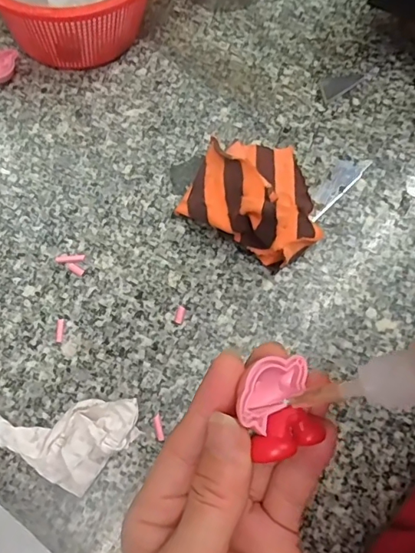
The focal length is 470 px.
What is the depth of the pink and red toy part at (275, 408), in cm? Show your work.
Endpoints: (262, 357), (290, 457)
Physical span: about 3.8 cm
Span in the image = sqrt((290 - 262)^2 + (457 - 357)^2) = 104 px
Distance = focal length * physical span / span in the image = 470 * 3.8 / 104 = 17.2 cm
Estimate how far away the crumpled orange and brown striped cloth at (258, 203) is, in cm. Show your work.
Endpoints: (201, 164), (323, 235)
Physical span: about 9.8 cm
Span in the image = sqrt((323 - 201)^2 + (235 - 164)^2) = 141 px
Distance = focal length * physical span / span in the image = 470 * 9.8 / 141 = 32.7 cm
